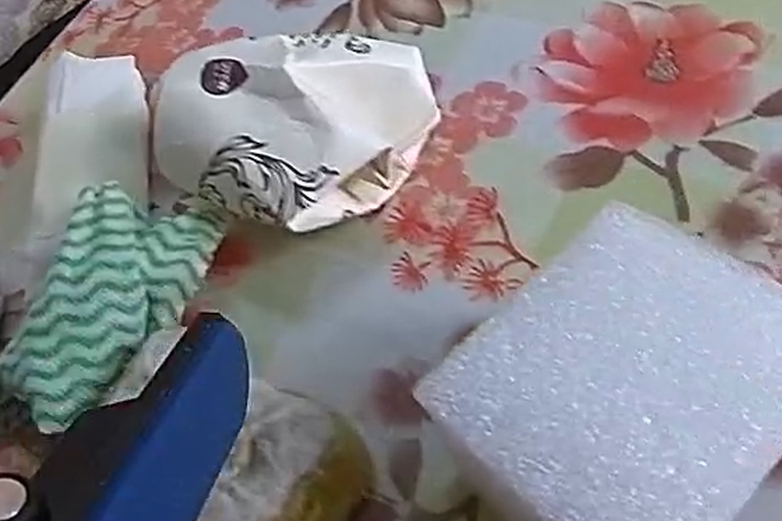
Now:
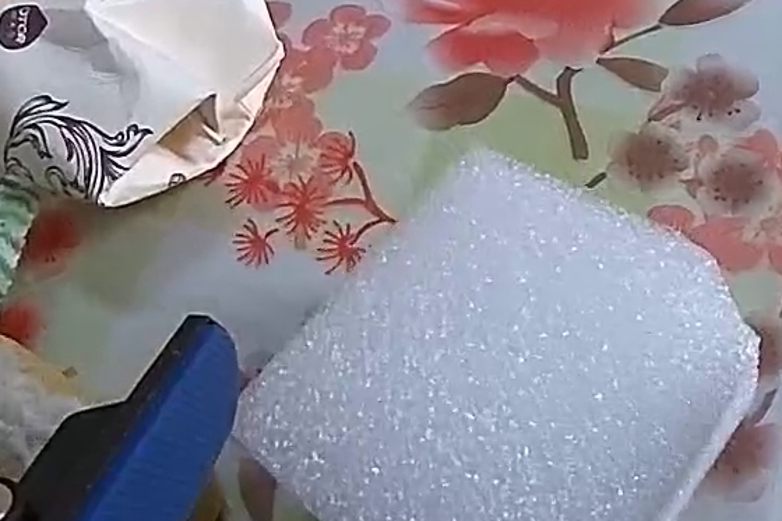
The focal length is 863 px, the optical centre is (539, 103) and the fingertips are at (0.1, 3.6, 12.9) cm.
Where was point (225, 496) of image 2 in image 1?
[375, 472]
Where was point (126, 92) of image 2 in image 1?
[318, 140]
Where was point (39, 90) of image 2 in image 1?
[240, 131]
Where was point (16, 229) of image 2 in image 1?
[205, 245]
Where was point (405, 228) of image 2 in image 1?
[546, 264]
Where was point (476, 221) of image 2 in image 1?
[614, 256]
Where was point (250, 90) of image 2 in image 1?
[410, 146]
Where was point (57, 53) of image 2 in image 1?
[257, 102]
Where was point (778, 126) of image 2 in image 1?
out of view
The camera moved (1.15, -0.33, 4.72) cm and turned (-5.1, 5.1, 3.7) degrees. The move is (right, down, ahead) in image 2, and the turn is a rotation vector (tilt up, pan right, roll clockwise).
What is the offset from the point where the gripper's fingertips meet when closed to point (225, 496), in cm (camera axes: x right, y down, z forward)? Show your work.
Same point in image 1: (375, 472)
Lens distortion: too large to triangulate
Depth ≈ 15.6 cm
Right of the camera ≈ -6.5 cm
Down from the camera ≈ 8.1 cm
Offset = (right, down, depth) − fingertips = (-6.5, 8.1, 15.6) − (0.1, 3.6, 12.9) = (-6.6, 4.5, 2.7) cm
If I closed now, would that point be between the fingertips? no
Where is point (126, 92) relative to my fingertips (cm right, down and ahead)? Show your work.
Same point in image 1: (318, 140)
Lens distortion: too large to triangulate
Depth ≈ 17.5 cm
Right of the camera ≈ -9.1 cm
Down from the camera ≈ -0.2 cm
Offset = (right, down, depth) − fingertips = (-9.1, -0.2, 17.5) − (0.1, 3.6, 12.9) = (-9.2, -3.8, 4.6) cm
If I closed now, would that point be between the fingertips? no
